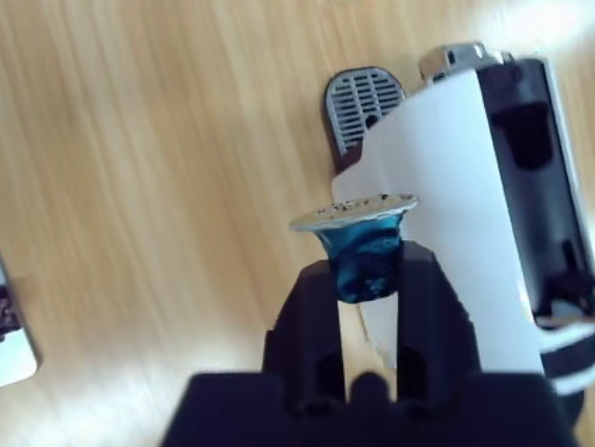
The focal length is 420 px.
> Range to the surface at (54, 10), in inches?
It's about 15.3 inches away.
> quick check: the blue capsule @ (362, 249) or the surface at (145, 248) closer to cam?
That's the blue capsule @ (362, 249).
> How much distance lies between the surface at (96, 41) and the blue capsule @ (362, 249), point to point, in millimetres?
Roughly 367 millimetres in a straight line.
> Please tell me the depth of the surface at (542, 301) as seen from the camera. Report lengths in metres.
The camera is 0.216 metres from the surface at (542, 301).
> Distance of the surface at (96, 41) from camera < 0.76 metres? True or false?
true
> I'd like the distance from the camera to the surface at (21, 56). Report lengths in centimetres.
37.9 centimetres, roughly.
